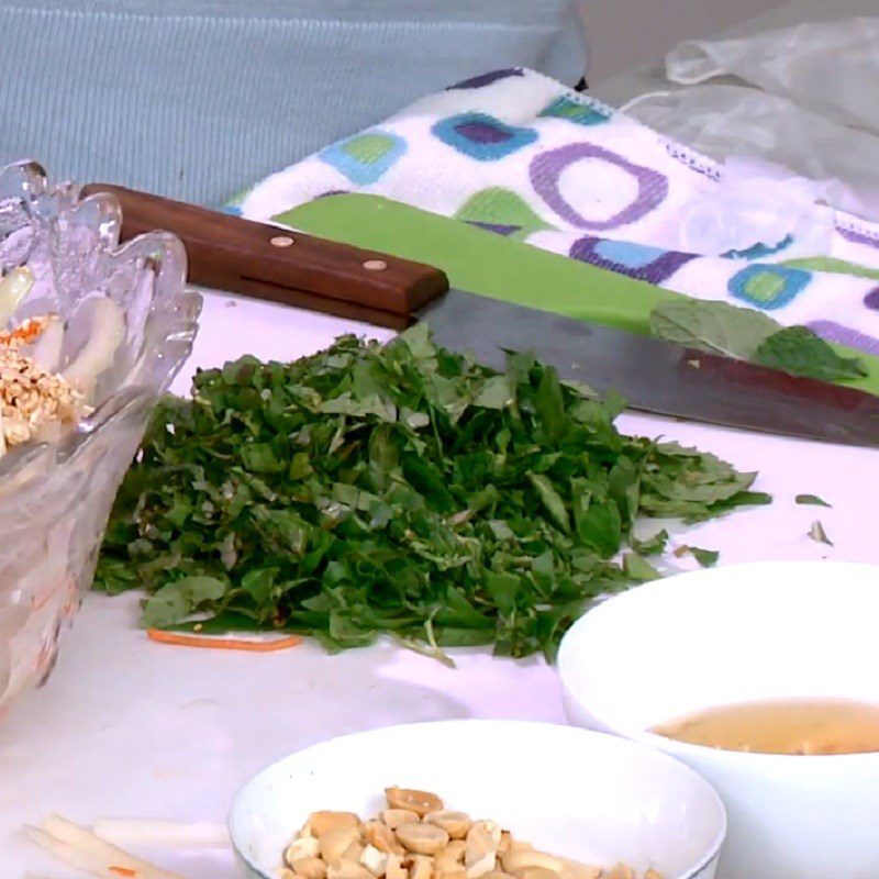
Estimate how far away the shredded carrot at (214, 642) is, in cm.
113.0
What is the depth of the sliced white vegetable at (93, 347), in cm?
111.9
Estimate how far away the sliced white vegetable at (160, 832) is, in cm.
101.5
